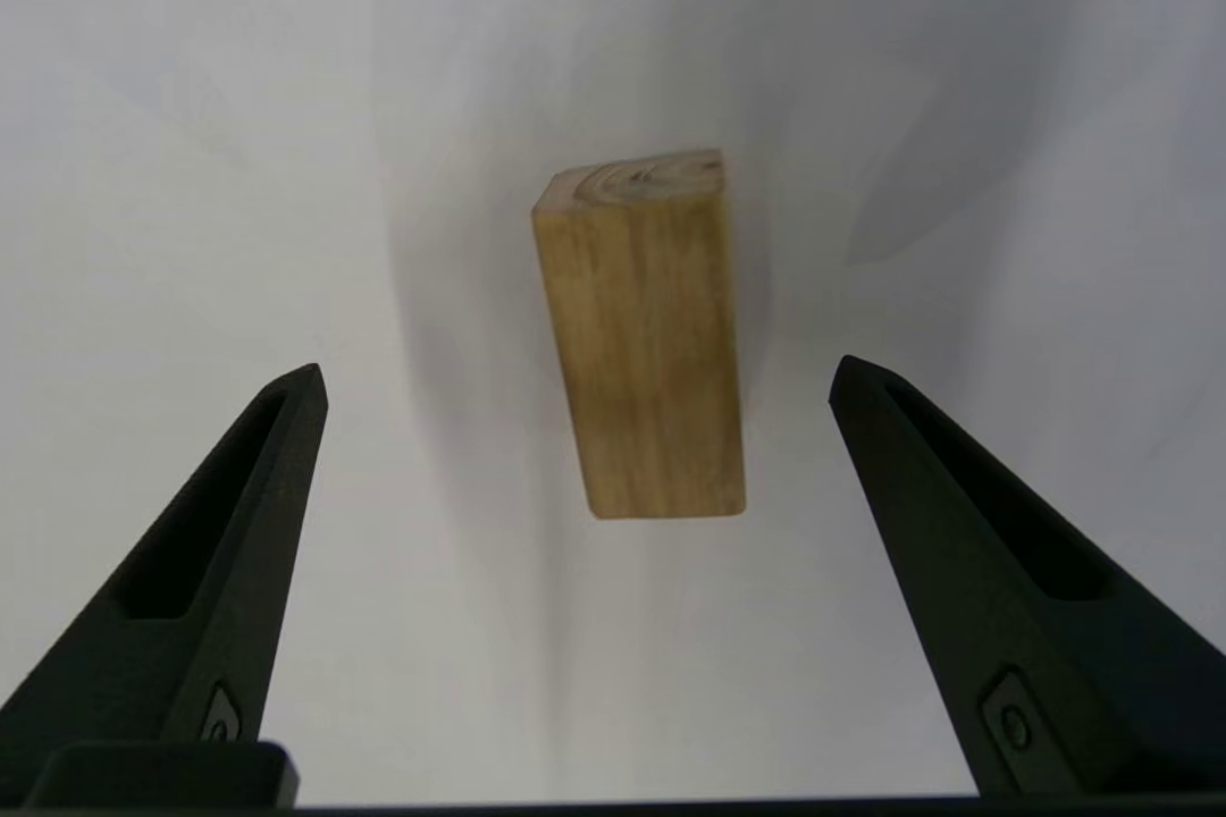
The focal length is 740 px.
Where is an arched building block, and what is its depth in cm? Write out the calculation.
Position in the image: (643, 342)
Edge pixels: (557, 350), (734, 330)
Apparent size = √((734 - 557)² + (350 - 330)²) = 178 px
Physical size ≈ 2.7 cm
Distance = focal length · physical size / apparent size = 740 · 2.7 / 178 = 11.2 cm
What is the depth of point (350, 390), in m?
0.169
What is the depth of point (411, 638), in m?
0.212
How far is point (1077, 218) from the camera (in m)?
0.123
